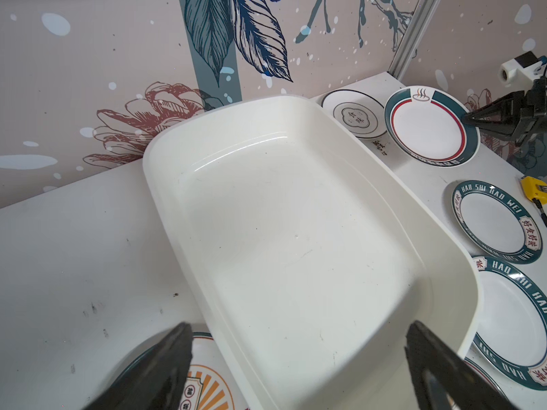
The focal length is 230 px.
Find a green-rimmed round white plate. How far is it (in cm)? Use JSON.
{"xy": [520, 339], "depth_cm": 36.1}
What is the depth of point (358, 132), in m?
0.571
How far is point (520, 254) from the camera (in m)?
0.442
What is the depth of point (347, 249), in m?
0.391
